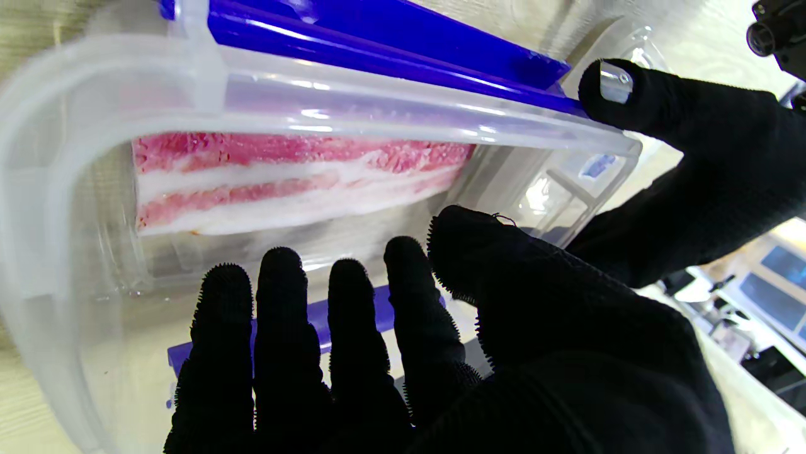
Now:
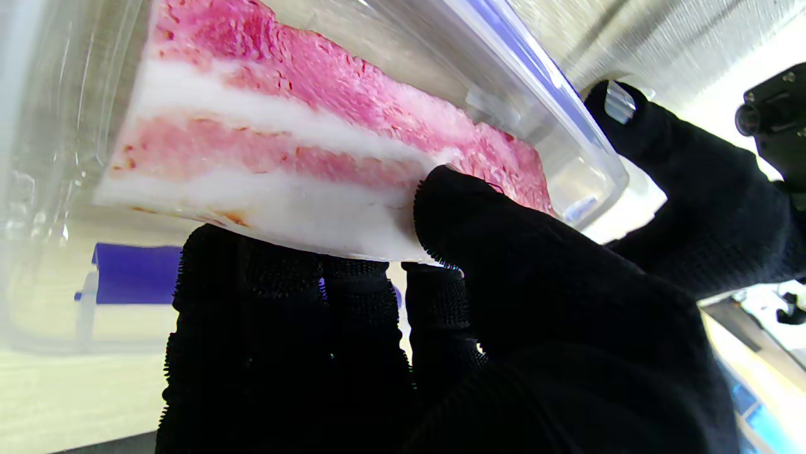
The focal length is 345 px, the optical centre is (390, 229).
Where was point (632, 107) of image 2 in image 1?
[629, 81]
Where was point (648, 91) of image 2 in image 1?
[644, 25]
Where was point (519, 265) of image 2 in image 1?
on the gripper
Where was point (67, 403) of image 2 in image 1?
out of view
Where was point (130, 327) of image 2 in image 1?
hidden
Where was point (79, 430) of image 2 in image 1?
out of view
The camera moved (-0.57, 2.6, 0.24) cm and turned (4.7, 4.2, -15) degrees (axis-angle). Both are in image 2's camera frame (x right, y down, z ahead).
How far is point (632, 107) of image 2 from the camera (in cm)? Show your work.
Match in image 1: (629, 81)
Lens distortion: small
Corrected for the turn = (629, 81) rotated by (-4.7, -4.2, 15) degrees = (613, 178)
Disparity in y = 178 − 107 = 71 px
Pixels from centre = 178 − 229 = -51 px
Depth = (focal length × move down − pixels from centre × move ahead) / disparity = (345 × 2.6 − (-51) × 0.24) / 71 = (897 − (-12.24)) / 71 = 909.24 / 71 = 12.8 cm
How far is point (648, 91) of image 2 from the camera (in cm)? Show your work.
Match in image 1: (644, 25)
Lens distortion: small
Corrected for the turn = (644, 25) rotated by (-4.7, -4.2, 15) degrees = (635, 133)
Disparity in y = 133 − 91 = 42 px
Pixels from centre = 133 − 229 = -96 px
Depth = (focal length × move down − pixels from centre × move ahead) / disparity = (345 × 2.6 − (-96) × 0.24) / 42 = (897 − (-23.04)) / 42 = 920.04 / 42 = 21.9 cm
